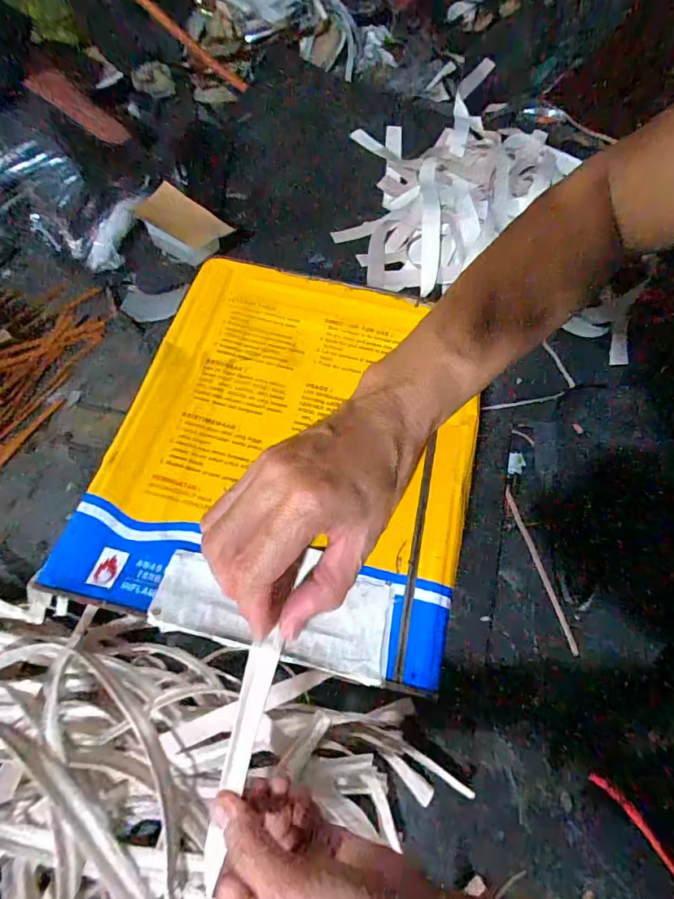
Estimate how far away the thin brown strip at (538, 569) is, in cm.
49.3
